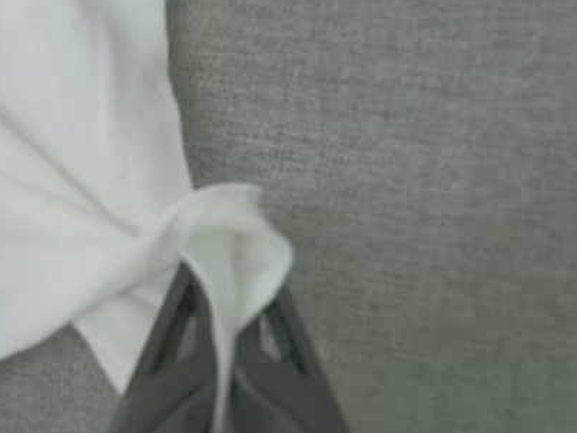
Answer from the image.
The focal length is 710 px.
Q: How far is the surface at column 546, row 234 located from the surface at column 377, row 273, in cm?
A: approx. 3.5 cm
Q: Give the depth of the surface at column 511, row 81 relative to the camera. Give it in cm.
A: approx. 15.0 cm
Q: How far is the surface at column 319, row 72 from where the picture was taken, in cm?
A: approx. 15.4 cm
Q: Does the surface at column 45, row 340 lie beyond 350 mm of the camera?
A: no
